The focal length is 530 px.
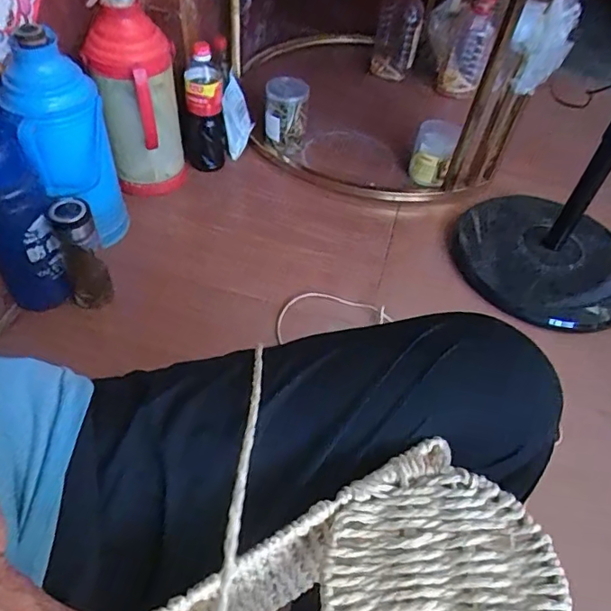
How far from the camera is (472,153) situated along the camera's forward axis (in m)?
1.238

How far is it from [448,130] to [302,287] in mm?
537

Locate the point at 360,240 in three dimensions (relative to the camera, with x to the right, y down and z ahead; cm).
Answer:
(11.2, -13.5, 108.7)

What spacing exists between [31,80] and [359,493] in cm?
77.1

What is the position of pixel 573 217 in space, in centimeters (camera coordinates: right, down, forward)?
(52.3, -17.2, 103.1)

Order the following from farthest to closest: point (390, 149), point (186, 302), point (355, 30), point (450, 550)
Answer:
point (355, 30), point (390, 149), point (186, 302), point (450, 550)

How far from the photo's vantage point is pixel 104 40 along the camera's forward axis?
2.862 ft

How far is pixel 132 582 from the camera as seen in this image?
0.935ft

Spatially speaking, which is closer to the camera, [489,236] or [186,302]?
[186,302]

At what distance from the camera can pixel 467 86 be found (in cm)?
152.2

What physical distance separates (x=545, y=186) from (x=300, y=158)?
0.560 m

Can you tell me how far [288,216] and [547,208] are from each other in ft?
1.808

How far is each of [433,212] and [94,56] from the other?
73.8 centimetres

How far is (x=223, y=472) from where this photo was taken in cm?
31.0

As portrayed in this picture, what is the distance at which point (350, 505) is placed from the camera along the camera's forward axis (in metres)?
0.281

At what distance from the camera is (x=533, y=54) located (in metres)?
1.017

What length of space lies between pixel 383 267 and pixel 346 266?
7.6 cm

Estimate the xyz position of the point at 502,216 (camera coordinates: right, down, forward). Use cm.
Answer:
(41.8, -18.9, 112.2)

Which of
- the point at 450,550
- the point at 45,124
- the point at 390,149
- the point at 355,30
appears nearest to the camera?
the point at 450,550

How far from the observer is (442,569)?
259 millimetres

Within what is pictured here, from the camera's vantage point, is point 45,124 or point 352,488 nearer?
point 352,488

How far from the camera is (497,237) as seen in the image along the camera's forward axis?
109.6 cm

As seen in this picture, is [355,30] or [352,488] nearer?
[352,488]
